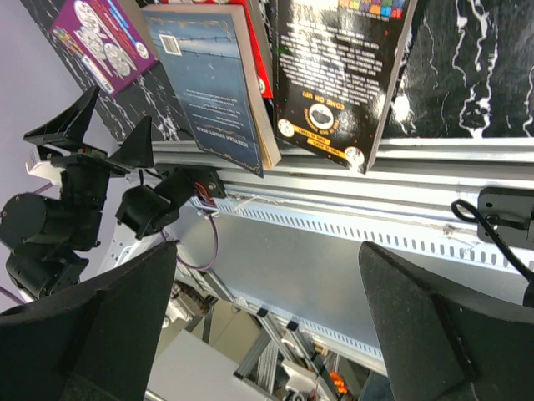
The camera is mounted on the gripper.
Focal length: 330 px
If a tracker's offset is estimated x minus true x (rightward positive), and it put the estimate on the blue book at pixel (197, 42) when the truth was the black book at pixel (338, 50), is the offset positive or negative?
negative

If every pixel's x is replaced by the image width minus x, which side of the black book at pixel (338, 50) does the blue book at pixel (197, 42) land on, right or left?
right

